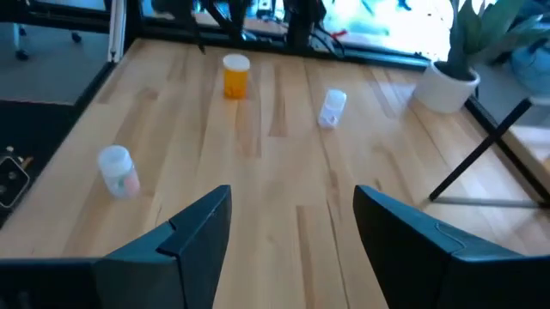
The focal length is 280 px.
Operator: the white bottle at (115, 162), width
Give it in centimetres.
Robot: 3.4 centimetres
